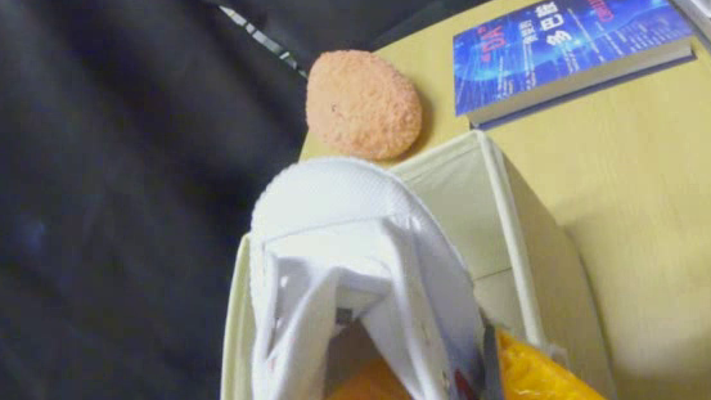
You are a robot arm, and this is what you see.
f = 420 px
please estimate depth for the round orange sponge @ (361,107)
Reply in plain English.
0.47 metres from the camera.
Where along the depth axis is the blue book @ (569,41), counting from the camera? Reply in plain English.
That's 0.38 metres.
Could you estimate how far the point at (701,28) is from the camera? Reply in plain English.
I'd say 0.27 metres.
If I'm looking through this camera, how far away is the point at (259,9)? Reply in plain English.
Its depth is about 0.75 metres.
How far is the point at (235,368) from where the picture was taken? Reply in plain English.
0.22 metres or so.
